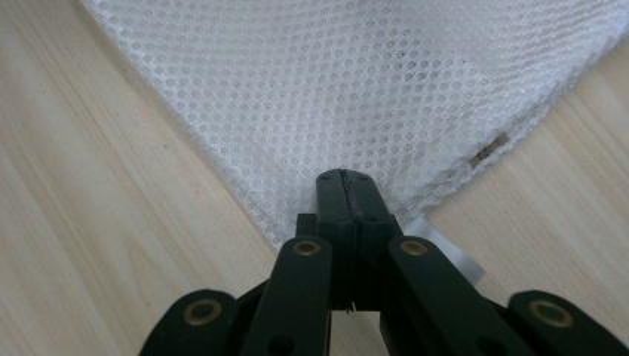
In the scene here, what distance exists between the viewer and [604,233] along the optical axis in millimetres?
107

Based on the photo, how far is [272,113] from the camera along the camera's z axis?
106 millimetres

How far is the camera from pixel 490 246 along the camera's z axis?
0.357 feet

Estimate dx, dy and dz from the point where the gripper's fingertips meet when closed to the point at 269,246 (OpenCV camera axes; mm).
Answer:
(-25, 18, 1)

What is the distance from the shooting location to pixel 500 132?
9.9 centimetres

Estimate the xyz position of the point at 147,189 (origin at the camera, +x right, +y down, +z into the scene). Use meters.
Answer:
(-0.062, 0.004, 0.119)

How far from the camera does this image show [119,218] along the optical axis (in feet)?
0.39

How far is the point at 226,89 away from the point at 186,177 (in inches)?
1.42

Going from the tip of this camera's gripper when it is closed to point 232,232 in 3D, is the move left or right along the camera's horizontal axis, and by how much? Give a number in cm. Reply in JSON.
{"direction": "left", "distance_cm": 3.8}

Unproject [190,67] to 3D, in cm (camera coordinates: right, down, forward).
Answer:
(-4.1, -3.7, 10.8)

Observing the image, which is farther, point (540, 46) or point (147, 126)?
point (147, 126)

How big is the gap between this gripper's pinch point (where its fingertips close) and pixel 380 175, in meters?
0.02

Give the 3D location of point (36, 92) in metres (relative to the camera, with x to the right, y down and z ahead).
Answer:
(-0.109, -0.034, 0.126)

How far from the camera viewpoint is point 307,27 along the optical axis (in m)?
0.11

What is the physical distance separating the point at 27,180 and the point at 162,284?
0.221 ft

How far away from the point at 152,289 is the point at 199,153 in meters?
0.05

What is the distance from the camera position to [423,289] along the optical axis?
2.07 inches

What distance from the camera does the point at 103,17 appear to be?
0.11m

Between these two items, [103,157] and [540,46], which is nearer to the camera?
[540,46]

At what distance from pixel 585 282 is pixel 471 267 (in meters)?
0.04

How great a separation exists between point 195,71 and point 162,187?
44 mm

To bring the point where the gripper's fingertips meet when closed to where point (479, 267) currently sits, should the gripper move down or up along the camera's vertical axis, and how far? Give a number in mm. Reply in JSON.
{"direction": "down", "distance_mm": 24}

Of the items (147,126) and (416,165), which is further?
(147,126)

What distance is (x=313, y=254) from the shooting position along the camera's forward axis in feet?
0.20

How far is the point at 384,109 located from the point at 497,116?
34 millimetres
